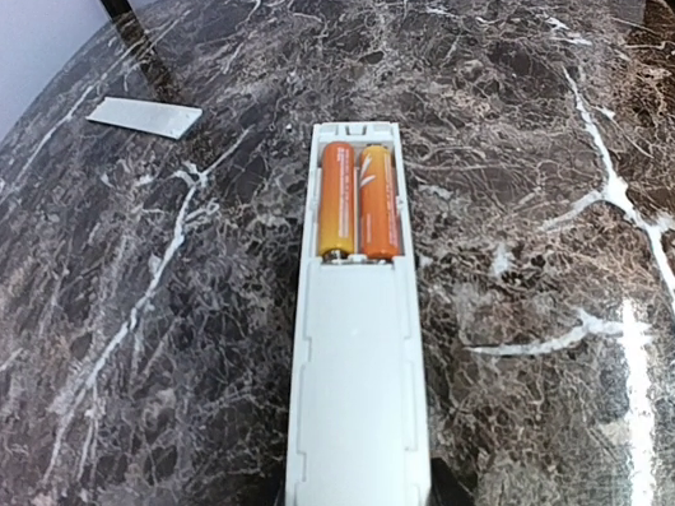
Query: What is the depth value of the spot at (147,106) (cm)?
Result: 31.6 centimeters
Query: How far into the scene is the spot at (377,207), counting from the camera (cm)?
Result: 12.0 centimeters
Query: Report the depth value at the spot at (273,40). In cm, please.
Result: 32.8 centimeters
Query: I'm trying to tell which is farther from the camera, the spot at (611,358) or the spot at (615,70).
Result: The spot at (615,70)
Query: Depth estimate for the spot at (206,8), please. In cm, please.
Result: 43.2 centimeters
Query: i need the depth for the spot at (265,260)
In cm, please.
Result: 19.7 centimeters
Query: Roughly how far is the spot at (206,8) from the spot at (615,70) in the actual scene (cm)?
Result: 42.3 centimeters
